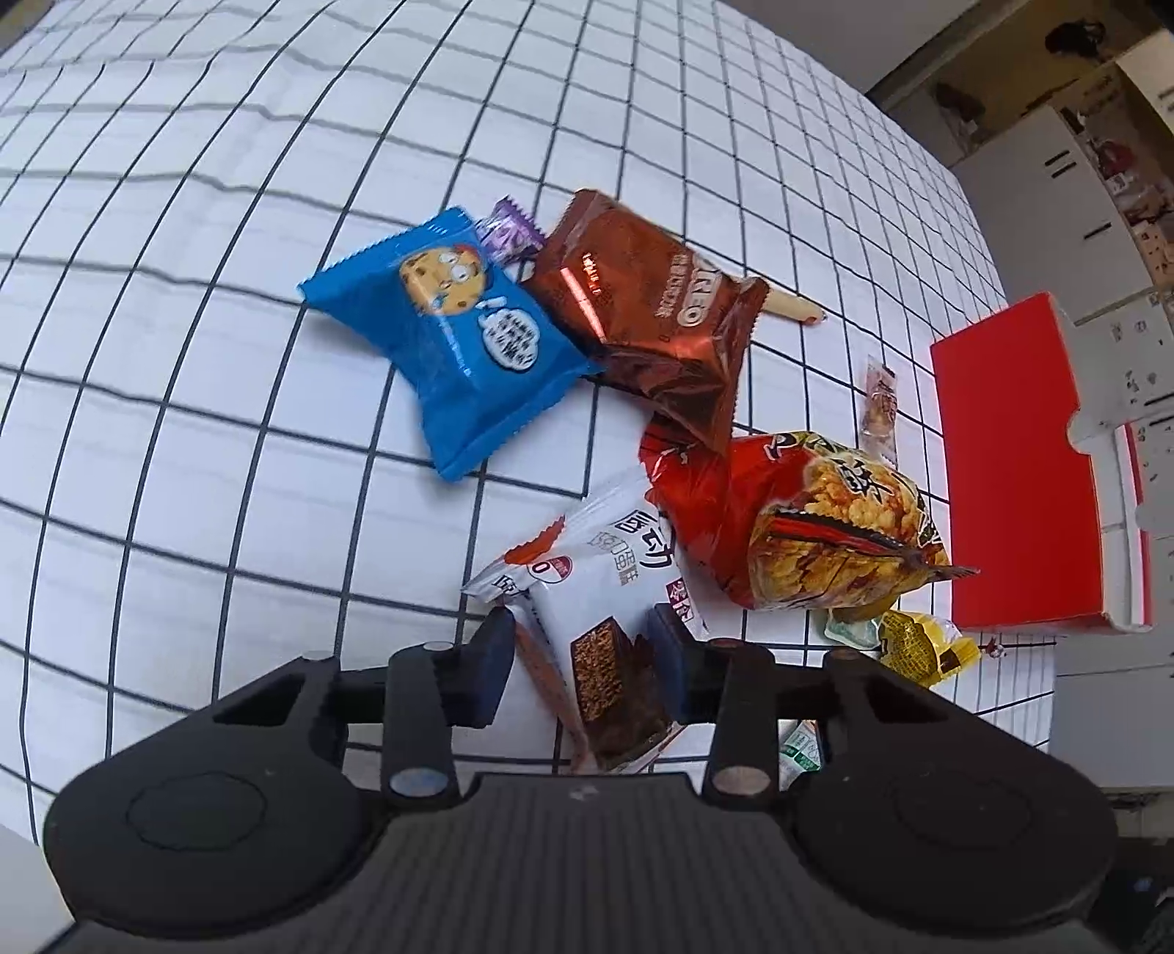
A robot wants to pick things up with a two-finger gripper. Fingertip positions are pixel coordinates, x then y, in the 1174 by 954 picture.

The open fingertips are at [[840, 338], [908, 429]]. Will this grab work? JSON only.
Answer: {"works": true}

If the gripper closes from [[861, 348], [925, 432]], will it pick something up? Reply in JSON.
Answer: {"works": false, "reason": "slips"}

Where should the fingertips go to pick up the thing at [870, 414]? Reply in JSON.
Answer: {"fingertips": [[863, 459], [890, 362]]}

